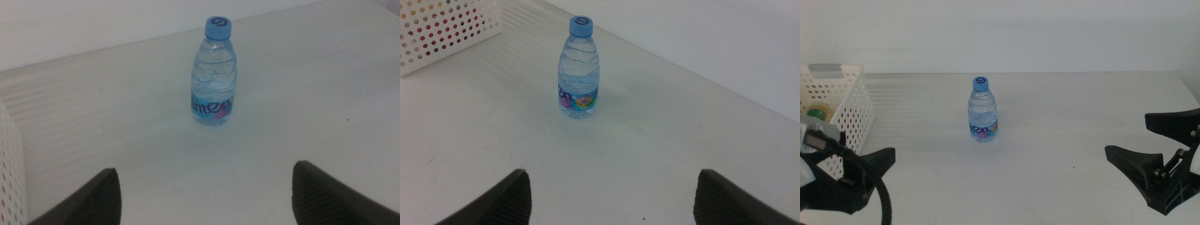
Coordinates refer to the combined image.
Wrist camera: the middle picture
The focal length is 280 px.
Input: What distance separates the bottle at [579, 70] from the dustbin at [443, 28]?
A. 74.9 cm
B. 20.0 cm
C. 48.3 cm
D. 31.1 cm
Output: D
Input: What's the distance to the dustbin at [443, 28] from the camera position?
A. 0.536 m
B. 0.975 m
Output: A
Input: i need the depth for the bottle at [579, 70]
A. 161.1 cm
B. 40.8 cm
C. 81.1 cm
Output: B
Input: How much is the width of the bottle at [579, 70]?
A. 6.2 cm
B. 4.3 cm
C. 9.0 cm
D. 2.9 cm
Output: A
